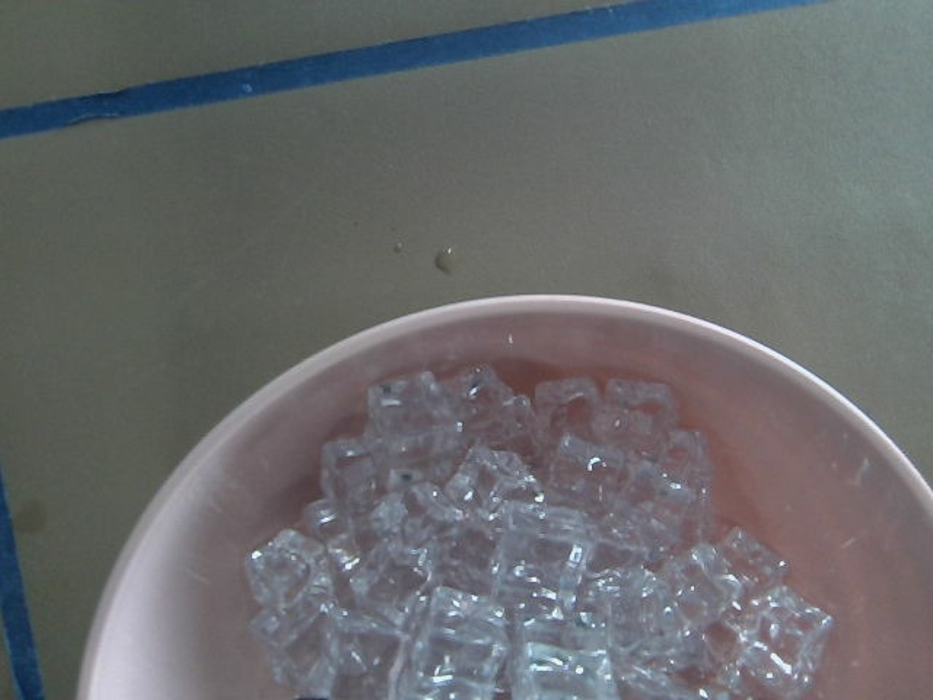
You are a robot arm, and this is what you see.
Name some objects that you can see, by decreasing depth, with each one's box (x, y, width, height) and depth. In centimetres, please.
blue tape: [0, 465, 44, 235], 24.6 cm
blue tape: [0, 0, 825, 139], 23.6 cm
clear ice cube: [717, 528, 72, 70], 20.4 cm
clear ice cube: [303, 499, 57, 74], 20.3 cm
clear ice cube: [660, 544, 82, 85], 20.2 cm
clear ice cube: [245, 529, 87, 79], 20.2 cm
clear ice cube: [534, 378, 68, 65], 20.2 cm
clear ice cube: [249, 598, 85, 99], 20.1 cm
clear ice cube: [592, 379, 86, 76], 20.0 cm
clear ice cube: [547, 435, 80, 81], 19.9 cm
clear ice cube: [723, 585, 109, 115], 19.9 cm
clear ice cube: [445, 446, 97, 76], 19.9 cm
clear ice cube: [321, 438, 64, 78], 19.9 cm
clear ice cube: [325, 610, 80, 90], 19.8 cm
clear ice cube: [493, 503, 102, 115], 19.7 cm
clear ice cube: [437, 526, 60, 69], 19.7 cm
pink bowl: [79, 296, 854, 404], 18.3 cm

